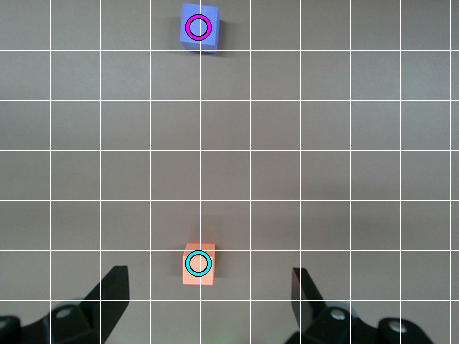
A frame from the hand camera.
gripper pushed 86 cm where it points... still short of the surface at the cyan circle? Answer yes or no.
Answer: no
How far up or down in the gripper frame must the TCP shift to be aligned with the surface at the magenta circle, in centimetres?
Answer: 26.6 cm up
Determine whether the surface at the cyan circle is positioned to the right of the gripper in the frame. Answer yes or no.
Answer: no
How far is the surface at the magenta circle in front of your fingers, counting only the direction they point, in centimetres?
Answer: 33.0 cm
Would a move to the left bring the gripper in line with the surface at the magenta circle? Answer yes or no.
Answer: yes
